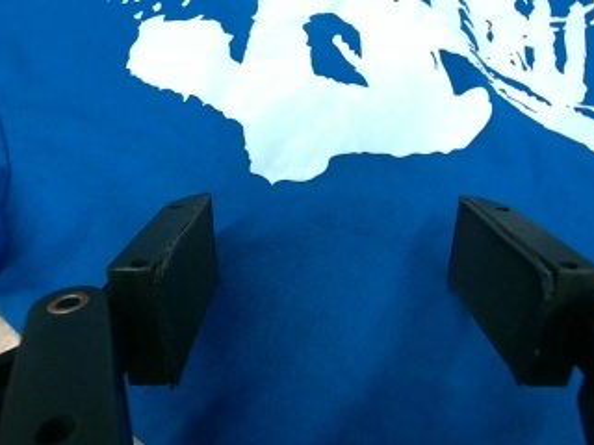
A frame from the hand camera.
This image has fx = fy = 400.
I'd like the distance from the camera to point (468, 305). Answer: 88 mm
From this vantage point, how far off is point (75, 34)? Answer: 131 mm
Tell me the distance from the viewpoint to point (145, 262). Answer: 67 mm
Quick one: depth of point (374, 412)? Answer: 94 mm
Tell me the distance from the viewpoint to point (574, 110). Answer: 124 mm
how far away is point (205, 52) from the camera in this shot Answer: 129 mm
